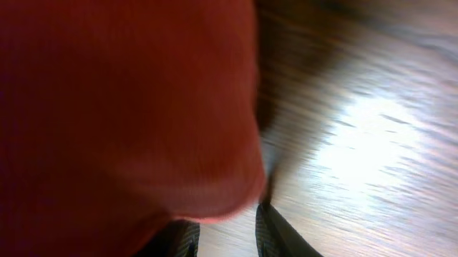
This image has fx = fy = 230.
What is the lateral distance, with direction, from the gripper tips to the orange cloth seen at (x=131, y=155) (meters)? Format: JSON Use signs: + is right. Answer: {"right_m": -0.030}
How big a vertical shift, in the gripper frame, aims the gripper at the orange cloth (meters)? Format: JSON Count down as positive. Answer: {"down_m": -0.033}
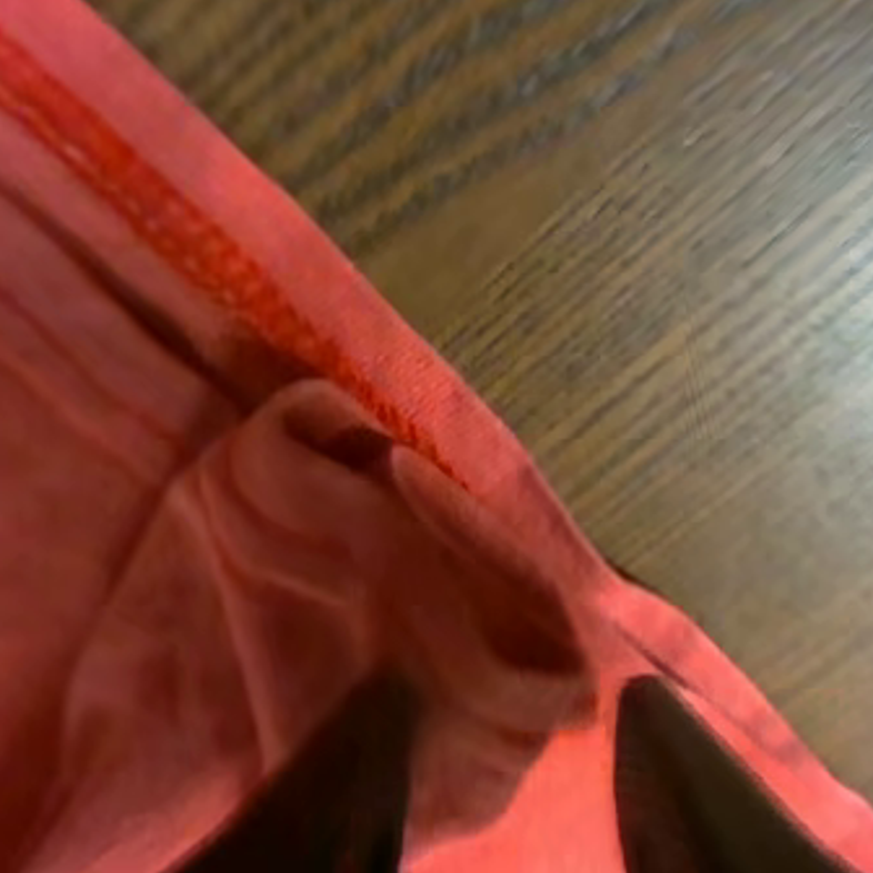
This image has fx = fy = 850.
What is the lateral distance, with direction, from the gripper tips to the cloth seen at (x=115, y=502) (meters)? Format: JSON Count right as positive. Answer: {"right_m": -0.048}
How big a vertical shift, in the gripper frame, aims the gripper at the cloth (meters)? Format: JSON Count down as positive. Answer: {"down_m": -0.018}
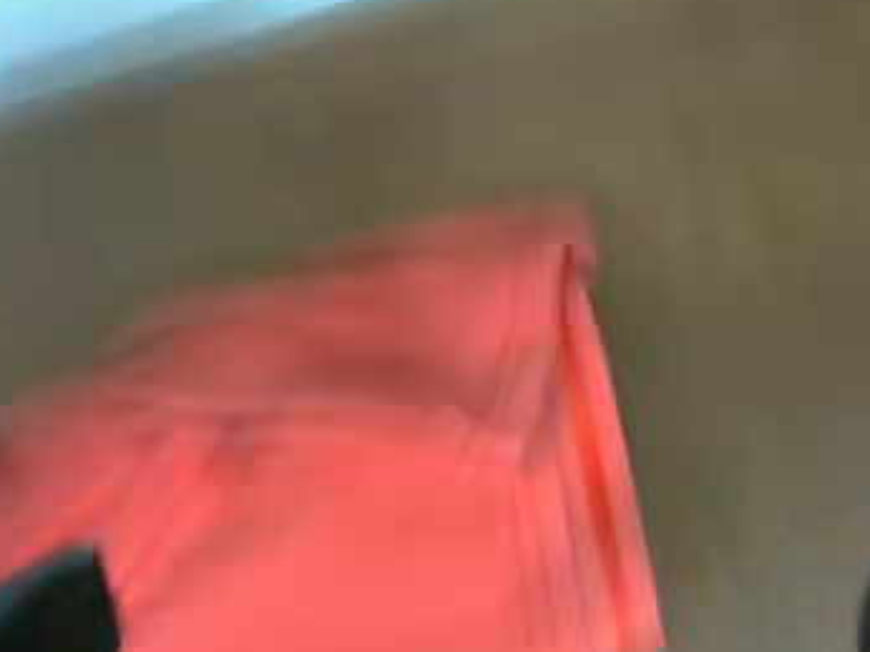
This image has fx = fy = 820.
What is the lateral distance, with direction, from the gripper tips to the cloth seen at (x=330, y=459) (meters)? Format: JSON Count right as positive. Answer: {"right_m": -0.056}
